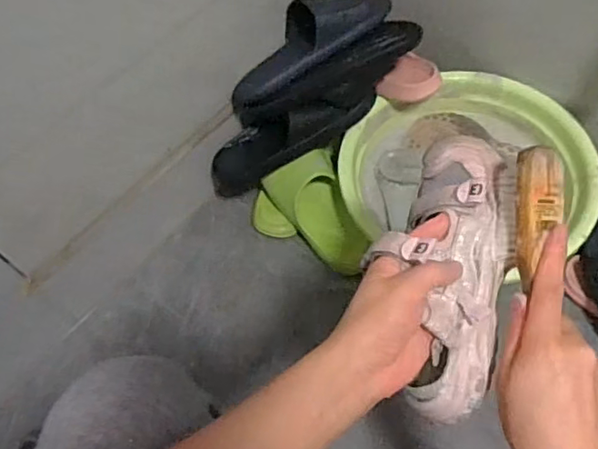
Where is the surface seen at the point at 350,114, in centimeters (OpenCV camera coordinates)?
(7.7, -16.6, 85.8)

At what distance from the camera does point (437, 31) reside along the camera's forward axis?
0.92 metres

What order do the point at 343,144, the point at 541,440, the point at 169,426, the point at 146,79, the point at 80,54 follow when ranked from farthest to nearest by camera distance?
the point at 343,144, the point at 146,79, the point at 80,54, the point at 169,426, the point at 541,440

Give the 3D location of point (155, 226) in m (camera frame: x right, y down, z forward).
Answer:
(-0.222, 0.004, 0.887)

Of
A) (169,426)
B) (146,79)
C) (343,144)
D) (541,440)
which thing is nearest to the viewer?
(541,440)

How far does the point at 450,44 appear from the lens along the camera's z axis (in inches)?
36.12

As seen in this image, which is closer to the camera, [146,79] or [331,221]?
[146,79]

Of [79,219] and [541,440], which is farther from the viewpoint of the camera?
[79,219]

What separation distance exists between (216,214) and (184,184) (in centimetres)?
10.9

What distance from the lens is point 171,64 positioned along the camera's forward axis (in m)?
0.74

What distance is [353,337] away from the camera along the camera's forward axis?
37.4 centimetres

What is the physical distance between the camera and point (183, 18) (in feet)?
2.33

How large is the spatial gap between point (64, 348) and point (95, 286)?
0.11 metres

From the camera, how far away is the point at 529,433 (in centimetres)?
36.8

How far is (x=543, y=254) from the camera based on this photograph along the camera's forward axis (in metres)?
0.40

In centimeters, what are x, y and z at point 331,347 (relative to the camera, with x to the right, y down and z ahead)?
(2.1, 8.1, 37.6)

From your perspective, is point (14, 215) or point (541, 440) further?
point (14, 215)

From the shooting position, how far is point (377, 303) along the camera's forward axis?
1.248 feet

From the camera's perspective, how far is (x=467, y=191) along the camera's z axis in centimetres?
42.7

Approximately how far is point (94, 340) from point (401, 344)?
2.154 ft

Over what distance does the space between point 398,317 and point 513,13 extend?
2.068ft

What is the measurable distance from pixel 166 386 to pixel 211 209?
57.7 cm

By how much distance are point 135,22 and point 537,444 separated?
0.59 metres
